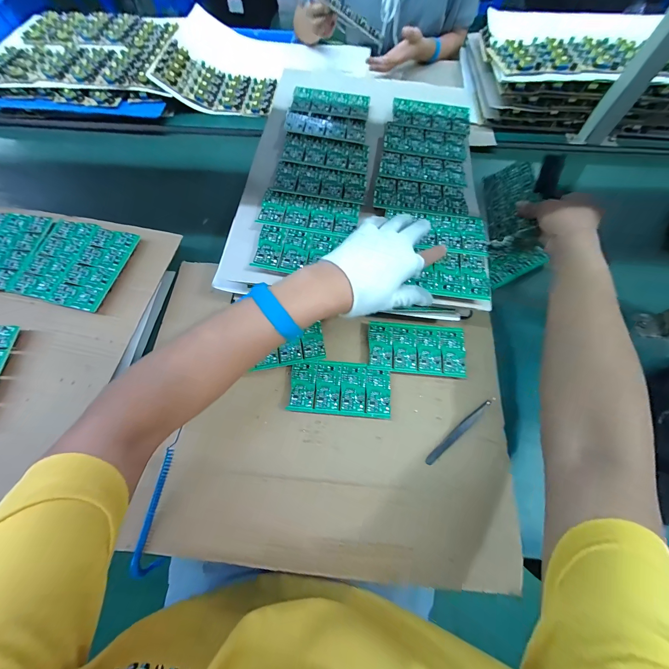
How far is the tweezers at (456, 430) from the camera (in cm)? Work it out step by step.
Edge pixels: (425, 463), (491, 400)
True span across the view ≈ 11.9 cm
Span in the image = √((491 − 425)² + (463 − 400)²) = 91 px
Focal length ≈ 280 px
Distance from the camera = focal length × true span ÷ span in the image = 280 × 11.9 ÷ 91 = 36.6 cm
